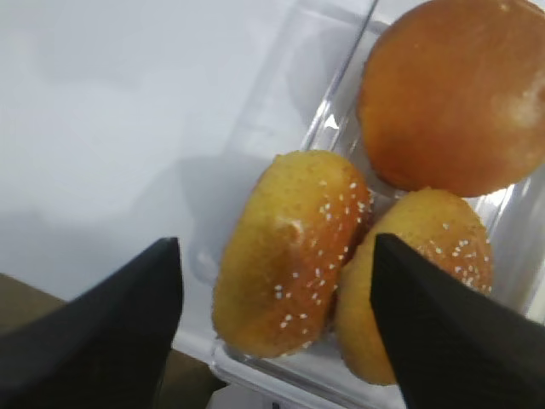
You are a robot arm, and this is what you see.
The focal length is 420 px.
lateral gap to the sesame bun at (289, 252): Right by 5 mm
tool tip to the sesame bun at (289, 252) along axis: 30 mm
